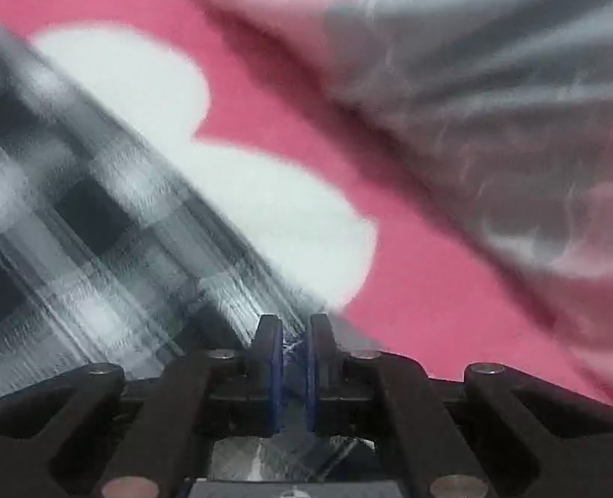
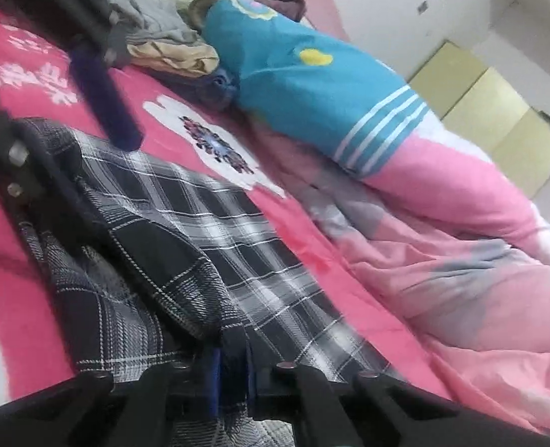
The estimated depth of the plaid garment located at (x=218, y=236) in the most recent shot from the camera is 291 millimetres.
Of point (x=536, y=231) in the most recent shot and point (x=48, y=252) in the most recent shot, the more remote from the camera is point (x=536, y=231) in the most recent shot.
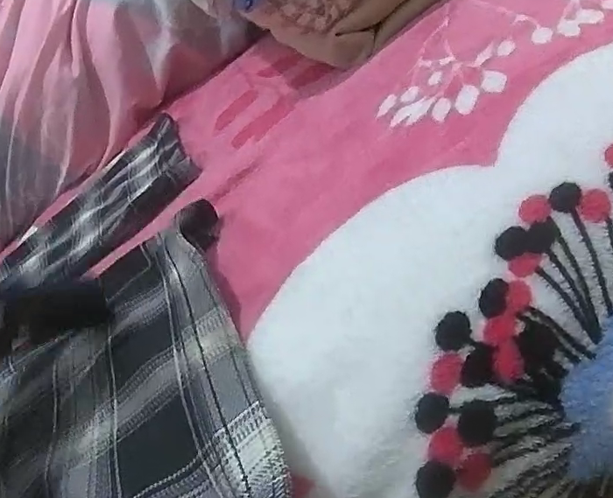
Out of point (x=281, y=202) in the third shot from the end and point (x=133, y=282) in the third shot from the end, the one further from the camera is point (x=281, y=202) in the third shot from the end.
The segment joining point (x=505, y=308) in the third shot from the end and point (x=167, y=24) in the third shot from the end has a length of 209 millimetres.
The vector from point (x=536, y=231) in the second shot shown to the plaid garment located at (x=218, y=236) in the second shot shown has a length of 629 millimetres.
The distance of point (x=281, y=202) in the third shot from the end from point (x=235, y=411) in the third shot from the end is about 127 millimetres.
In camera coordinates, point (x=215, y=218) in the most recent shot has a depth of 308 millimetres.
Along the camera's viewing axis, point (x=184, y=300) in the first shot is 171 millimetres out.
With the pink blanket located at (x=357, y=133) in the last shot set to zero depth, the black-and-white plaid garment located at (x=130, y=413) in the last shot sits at -86 millimetres.
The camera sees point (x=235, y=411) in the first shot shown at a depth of 91 millimetres.
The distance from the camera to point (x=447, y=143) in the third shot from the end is 208 millimetres.
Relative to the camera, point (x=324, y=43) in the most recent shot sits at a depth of 408 millimetres.
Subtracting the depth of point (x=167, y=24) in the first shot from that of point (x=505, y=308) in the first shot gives -59 millimetres.
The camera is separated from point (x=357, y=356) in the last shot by 179 millimetres.
